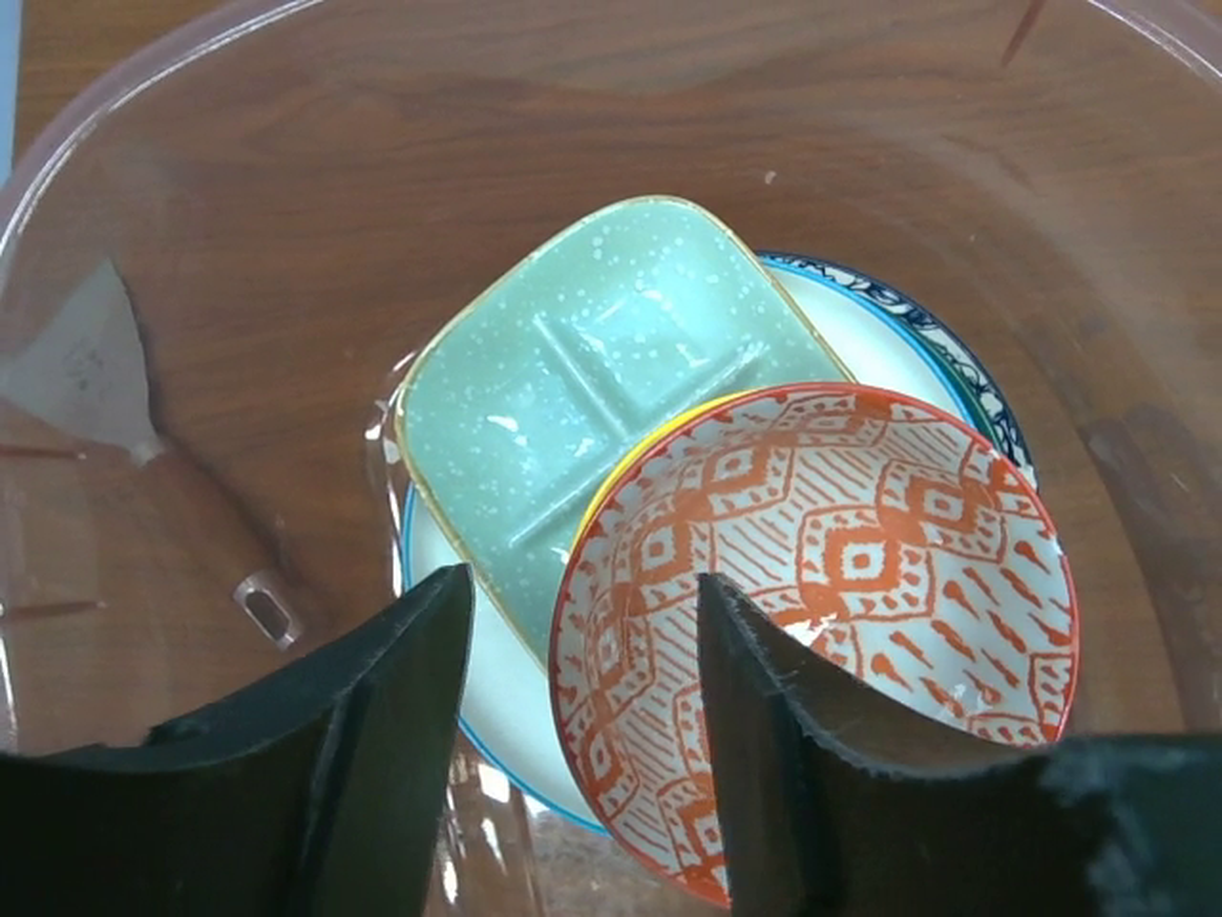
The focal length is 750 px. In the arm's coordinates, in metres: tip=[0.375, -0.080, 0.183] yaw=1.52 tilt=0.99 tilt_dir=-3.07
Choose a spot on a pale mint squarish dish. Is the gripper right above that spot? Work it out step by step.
Pale mint squarish dish: at (642, 316)
Spot straight below the gripper: (601, 585)
Error right in the picture ≈ -0.002 m
Error up in the picture ≈ 0.090 m
Picture right, in the arm's axes = (cos(yaw), sin(yaw)) = (cos(1.52), sin(1.52)) = (0.051, 0.999)
Picture up, in the arm's axes = (-sin(yaw), cos(yaw)) = (-0.999, 0.051)
Move = error right * picture right + error up * picture up = -0.002 * (0.051, 0.999) + 0.090 * (-0.999, 0.051) = (-0.090, 0.003) m
Goal = tip + move = (0.375, -0.080) + (-0.090, 0.003) = (0.285, -0.077) m
Distance to move = sqrt((-0.090)^2 + 0.003^2) = 0.090 m
Lined up (within 0.02 m)? 0.090 >= 0.02, so no
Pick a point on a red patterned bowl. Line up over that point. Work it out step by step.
Red patterned bowl: at (867, 516)
Spot straight below the gripper: (601, 585)
Error right in the picture ≈ 0.064 m
Error up in the picture ≈ 0.016 m
Picture right, in the arm's axes = (cos(yaw), sin(yaw)) = (cos(1.52), sin(1.52)) = (0.051, 0.999)
Picture up, in the arm's axes = (-sin(yaw), cos(yaw)) = (-0.999, 0.051)
Move = error right * picture right + error up * picture up = 0.064 * (0.051, 0.999) + 0.016 * (-0.999, 0.051) = (-0.013, 0.065) m
Goal = tip + move = (0.375, -0.080) + (-0.013, 0.065) = (0.362, -0.015) m
Distance to move = sqrt((-0.013)^2 + 0.065^2) = 0.066 m
Already lined up (within 0.02 m)? 0.066 >= 0.02, so no
